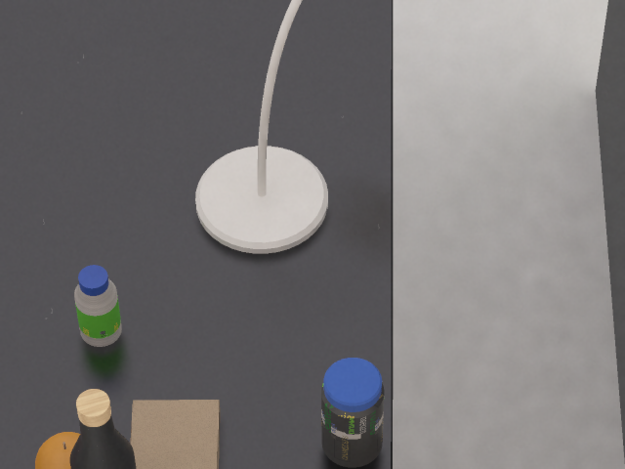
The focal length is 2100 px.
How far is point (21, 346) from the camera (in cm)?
219.8
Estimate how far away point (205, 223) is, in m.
2.279
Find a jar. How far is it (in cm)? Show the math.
Location: (352, 412)
Endpoints: (321, 412), (383, 412)
Size in the image = 383 - 321 = 62 px
Physical size ≈ 6.0 cm
Distance = focal length × physical size / size in the image = 2100 × 6.0 / 62 = 203.2 cm
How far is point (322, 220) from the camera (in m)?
2.289
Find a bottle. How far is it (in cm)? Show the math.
Location: (97, 307)
Endpoints: (76, 308), (117, 302)
Size in the image = √((117 - 76)² + (308 - 302)²) = 41 px
Physical size ≈ 4.3 cm
Distance = focal length × physical size / size in the image = 2100 × 4.3 / 41 = 220.2 cm
